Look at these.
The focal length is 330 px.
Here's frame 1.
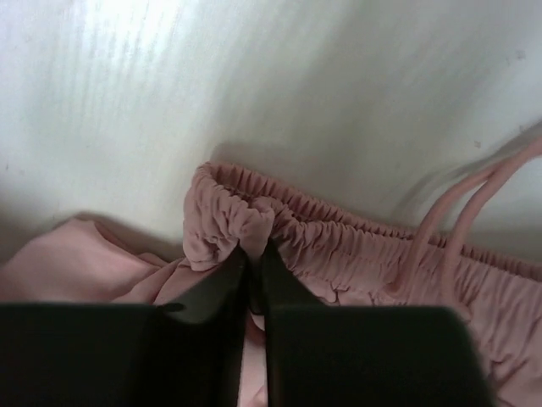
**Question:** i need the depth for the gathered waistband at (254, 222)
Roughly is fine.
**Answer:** 12 centimetres

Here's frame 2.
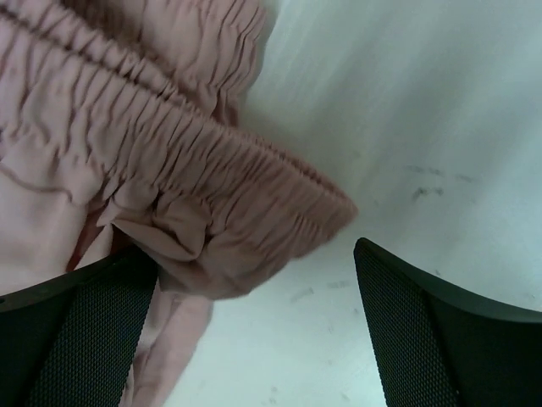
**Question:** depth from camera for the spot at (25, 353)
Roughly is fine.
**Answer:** 7 centimetres

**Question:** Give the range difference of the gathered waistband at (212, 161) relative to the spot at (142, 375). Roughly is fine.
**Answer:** -10 centimetres

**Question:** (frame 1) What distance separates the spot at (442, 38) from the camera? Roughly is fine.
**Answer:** 10 centimetres

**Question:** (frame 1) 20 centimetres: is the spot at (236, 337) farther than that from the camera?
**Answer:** no

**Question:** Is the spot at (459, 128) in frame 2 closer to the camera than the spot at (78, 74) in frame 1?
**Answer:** no

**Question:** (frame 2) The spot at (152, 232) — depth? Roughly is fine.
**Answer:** 12 centimetres

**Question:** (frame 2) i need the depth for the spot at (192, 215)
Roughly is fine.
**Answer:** 12 centimetres

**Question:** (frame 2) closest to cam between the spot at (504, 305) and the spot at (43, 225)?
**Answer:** the spot at (504, 305)

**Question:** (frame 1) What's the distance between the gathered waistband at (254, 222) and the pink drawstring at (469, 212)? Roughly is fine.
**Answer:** 9 centimetres

